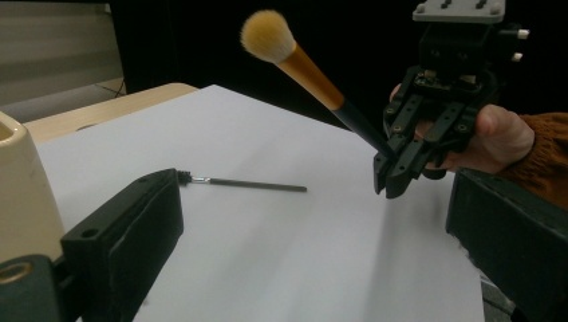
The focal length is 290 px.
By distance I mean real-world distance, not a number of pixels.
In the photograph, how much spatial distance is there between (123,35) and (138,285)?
1.37 metres

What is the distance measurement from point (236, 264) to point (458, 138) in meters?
0.20

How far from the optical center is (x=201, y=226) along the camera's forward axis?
0.917 ft

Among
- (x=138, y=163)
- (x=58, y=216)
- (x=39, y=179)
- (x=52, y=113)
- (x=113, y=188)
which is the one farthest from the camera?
(x=52, y=113)

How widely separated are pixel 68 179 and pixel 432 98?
358 mm

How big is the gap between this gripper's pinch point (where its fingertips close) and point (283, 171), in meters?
0.27

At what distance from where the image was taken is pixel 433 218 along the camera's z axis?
1.131 ft

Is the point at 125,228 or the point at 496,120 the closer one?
the point at 125,228

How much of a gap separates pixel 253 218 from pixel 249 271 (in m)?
0.07

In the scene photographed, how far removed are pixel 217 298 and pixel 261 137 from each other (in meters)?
0.27

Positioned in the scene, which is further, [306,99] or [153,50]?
[153,50]

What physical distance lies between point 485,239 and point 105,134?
427 millimetres

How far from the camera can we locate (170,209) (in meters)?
0.09

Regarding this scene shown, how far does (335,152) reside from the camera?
0.45 metres

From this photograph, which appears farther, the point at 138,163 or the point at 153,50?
the point at 153,50

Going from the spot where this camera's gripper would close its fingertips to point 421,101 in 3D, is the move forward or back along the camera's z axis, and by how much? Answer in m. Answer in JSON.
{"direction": "forward", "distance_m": 0.116}

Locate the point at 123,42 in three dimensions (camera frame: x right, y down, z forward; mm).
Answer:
(-654, -486, 1183)

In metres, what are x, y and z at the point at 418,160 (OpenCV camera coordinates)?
(0.090, 0.000, 0.191)

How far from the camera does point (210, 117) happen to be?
478mm

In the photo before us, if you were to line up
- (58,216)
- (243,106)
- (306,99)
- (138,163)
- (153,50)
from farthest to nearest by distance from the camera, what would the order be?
(153,50)
(306,99)
(243,106)
(138,163)
(58,216)

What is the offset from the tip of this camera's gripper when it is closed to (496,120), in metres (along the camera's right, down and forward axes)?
(0.136, -0.035, 0.085)

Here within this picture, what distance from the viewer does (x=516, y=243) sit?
66 mm

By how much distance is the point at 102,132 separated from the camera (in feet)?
1.28

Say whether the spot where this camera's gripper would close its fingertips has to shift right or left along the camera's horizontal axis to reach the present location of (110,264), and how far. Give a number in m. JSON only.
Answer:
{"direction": "left", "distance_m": 0.046}

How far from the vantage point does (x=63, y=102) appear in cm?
161.7

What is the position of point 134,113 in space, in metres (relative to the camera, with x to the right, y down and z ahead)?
(-0.230, -0.073, 0.447)

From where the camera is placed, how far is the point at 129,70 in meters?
1.26
